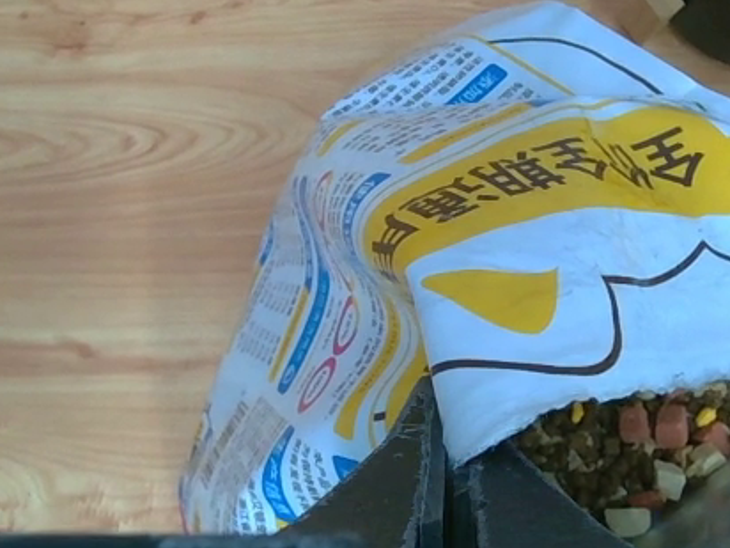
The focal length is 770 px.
Question: Camera distance of the surface at (162, 522)?
A: 24.6 cm B: 42.4 cm
Answer: B

Question: Estimate the depth separation of the surface at (108, 458) relative to the surface at (654, 272).
A: 30.5 cm B: 14.4 cm C: 64.7 cm
Answer: A

Question: The surface at (179, 369) is how far from the camera?
A: 20.4 cm B: 89.5 cm C: 42.7 cm
Answer: C

